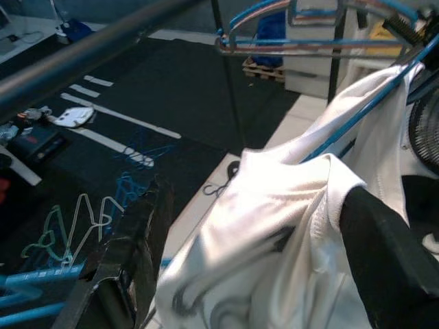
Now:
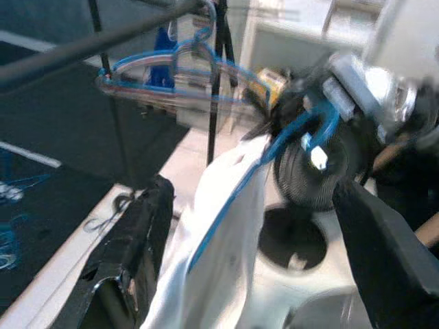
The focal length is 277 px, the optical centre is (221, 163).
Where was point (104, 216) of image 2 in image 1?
[220, 182]
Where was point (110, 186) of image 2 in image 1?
[223, 156]
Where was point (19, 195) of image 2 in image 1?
[152, 163]
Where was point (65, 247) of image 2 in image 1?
[188, 208]
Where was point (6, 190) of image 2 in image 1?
[142, 159]
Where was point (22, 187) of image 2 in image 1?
[153, 156]
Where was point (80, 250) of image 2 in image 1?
[201, 211]
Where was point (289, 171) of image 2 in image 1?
[430, 133]
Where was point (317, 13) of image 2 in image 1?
out of view
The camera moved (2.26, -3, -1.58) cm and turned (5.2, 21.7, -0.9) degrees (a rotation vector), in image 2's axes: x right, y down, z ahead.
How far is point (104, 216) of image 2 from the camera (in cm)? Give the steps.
Match in image 1: (220, 182)
Lens distortion: small
With the camera's turn undone = (220, 182) rotated by (-5.2, -21.7, 0.9) degrees = (108, 209)
Shift in y = 209 − 216 = -7 px, too small to triangulate
Depth by eye ≈ 113.3 cm
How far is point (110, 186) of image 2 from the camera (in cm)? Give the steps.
Match in image 1: (223, 156)
Lens distortion: small
With the camera's turn undone = (223, 156) rotated by (-5.2, -21.7, 0.9) degrees = (113, 181)
Shift in y = 181 − 186 = -5 px, too small to triangulate
Depth by eye ≈ 124.0 cm
